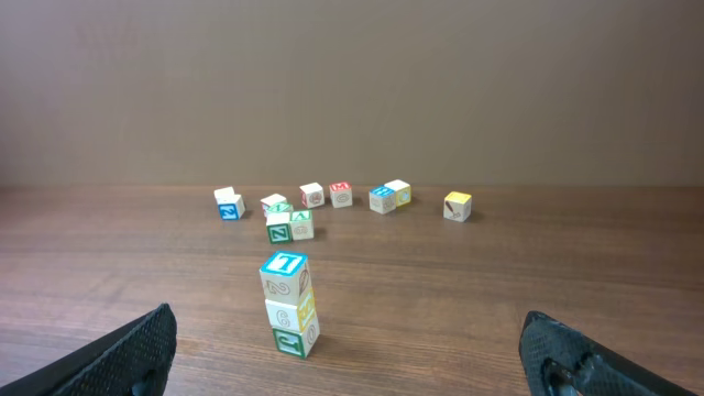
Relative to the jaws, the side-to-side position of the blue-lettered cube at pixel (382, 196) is 0.048 m to the right.
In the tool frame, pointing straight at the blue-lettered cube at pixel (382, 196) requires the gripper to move down.
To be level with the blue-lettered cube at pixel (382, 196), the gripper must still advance 0.415 m.
